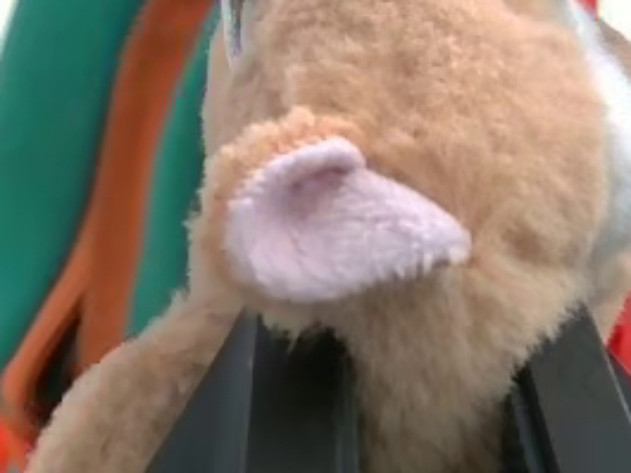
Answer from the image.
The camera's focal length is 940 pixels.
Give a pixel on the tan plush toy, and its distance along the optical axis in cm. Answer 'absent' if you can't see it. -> (x=425, y=188), 7.0 cm
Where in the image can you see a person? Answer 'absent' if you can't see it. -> absent
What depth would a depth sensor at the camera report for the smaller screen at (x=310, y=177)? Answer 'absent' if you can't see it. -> absent
